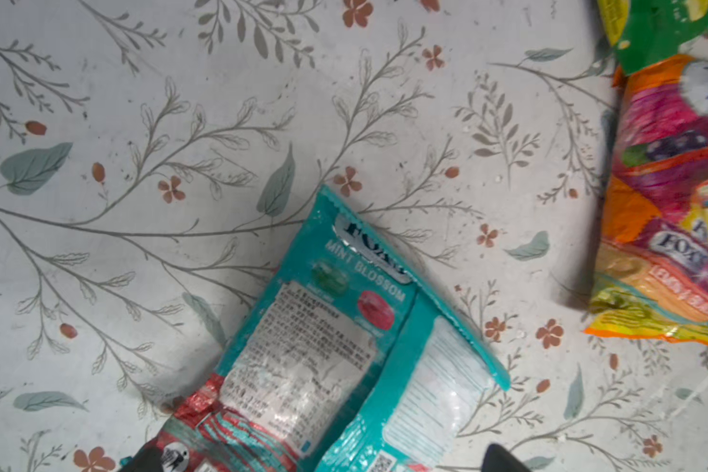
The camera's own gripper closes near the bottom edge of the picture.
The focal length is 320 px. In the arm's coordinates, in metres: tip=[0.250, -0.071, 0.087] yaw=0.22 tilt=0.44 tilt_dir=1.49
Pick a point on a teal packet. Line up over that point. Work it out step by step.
Teal packet: pixel (323, 371)
Going straight down, the gripper lands at: (302, 396)
Gap right in the image ≈ 0.010 m
Gap up in the image ≈ 0.011 m
Image right, in the arm's axes = (cos(yaw), sin(yaw)) = (cos(0.22), sin(0.22)) = (0.976, 0.218)
Image up, in the arm's axes = (-sin(yaw), cos(yaw)) = (-0.218, 0.976)
Move = gap right · image right + gap up · image up = 0.010 · (0.976, 0.218) + 0.011 · (-0.218, 0.976) = (0.007, 0.013) m
Target = tip + move = (0.250, -0.071) + (0.007, 0.013) = (0.257, -0.058) m
Length of the move = √(0.007² + 0.013²) = 0.015 m
Lined up before the move (within 0.02 m)? 0.015 < 0.02, so yes
